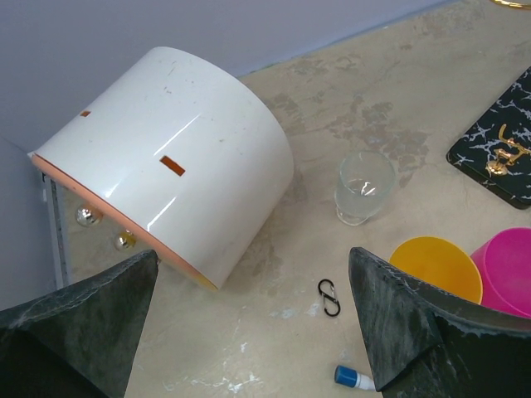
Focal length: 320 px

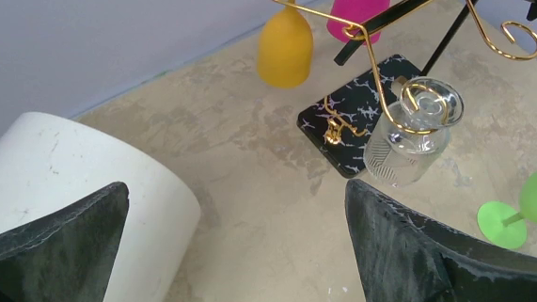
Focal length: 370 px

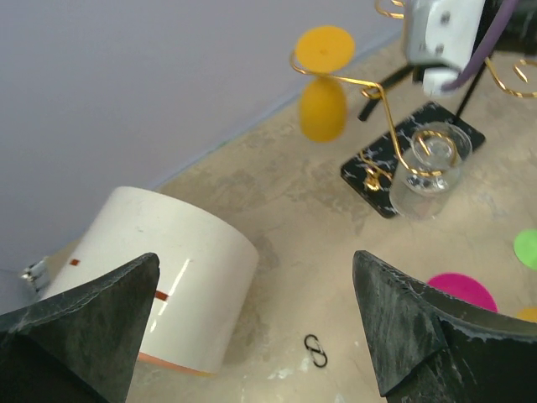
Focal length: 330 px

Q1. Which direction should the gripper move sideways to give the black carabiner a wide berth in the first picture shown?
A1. Left.

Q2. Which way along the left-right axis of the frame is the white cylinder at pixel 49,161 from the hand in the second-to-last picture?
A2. Left.

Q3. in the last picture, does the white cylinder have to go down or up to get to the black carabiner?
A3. Down.

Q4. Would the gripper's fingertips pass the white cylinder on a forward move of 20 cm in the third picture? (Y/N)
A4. Y.

